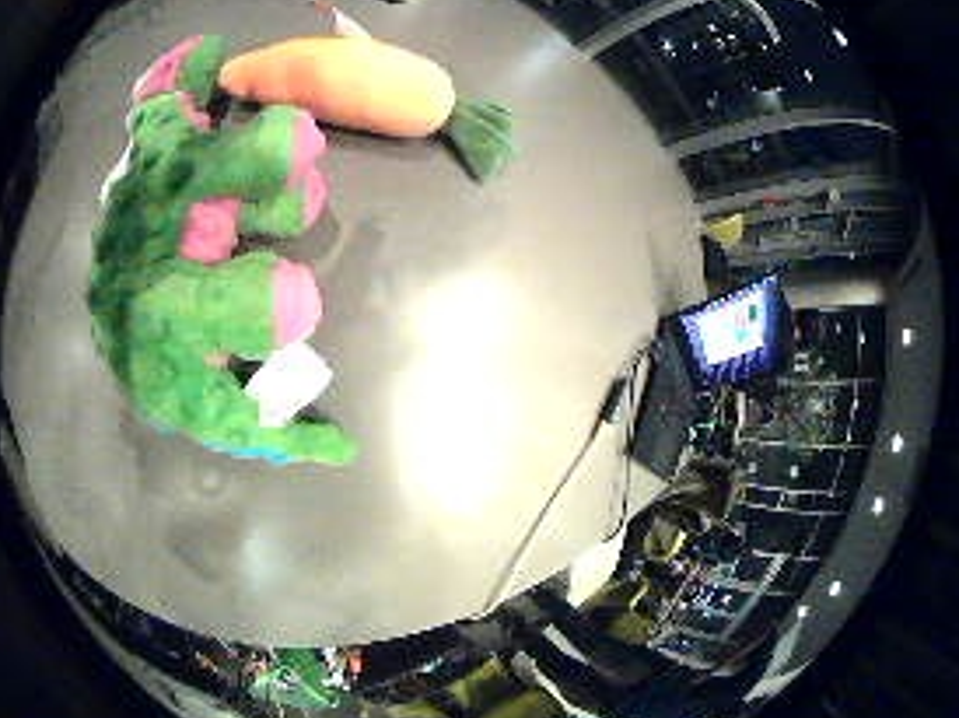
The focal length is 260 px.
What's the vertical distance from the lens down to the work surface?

Approx. 16.9cm.

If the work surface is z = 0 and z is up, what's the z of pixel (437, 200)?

Approx. 0.0cm.

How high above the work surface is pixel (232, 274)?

Approx. 6.7cm.

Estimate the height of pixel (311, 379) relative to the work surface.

Approx. 3.5cm.

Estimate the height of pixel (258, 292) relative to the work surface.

Approx. 7.0cm.

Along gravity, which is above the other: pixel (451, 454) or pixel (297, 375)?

Pixel (297, 375).

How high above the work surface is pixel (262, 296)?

Approx. 7.0cm.

